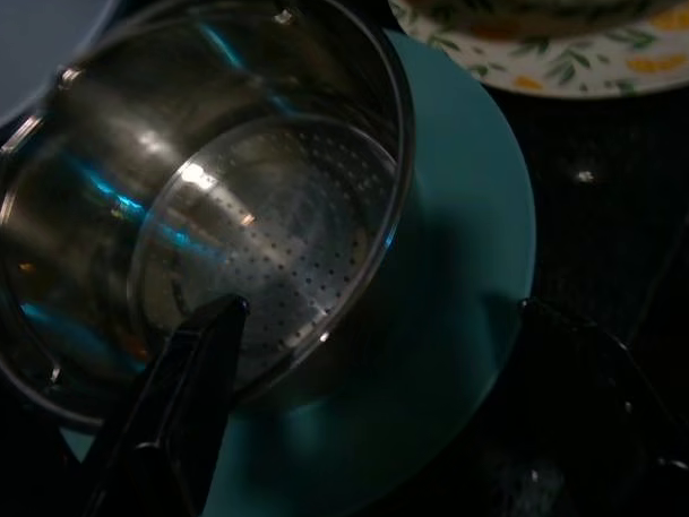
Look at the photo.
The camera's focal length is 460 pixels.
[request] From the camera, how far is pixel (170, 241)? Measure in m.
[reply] 0.184 meters, roughly.
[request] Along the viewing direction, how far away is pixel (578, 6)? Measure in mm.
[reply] Its depth is about 180 millimeters.
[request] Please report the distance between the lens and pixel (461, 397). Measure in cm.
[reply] Around 13.2 centimeters.
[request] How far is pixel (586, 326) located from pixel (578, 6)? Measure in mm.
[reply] roughly 155 millimeters
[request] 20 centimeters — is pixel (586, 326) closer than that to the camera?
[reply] Yes
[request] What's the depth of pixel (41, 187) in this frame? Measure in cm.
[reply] I'd estimate 17.1 centimeters.
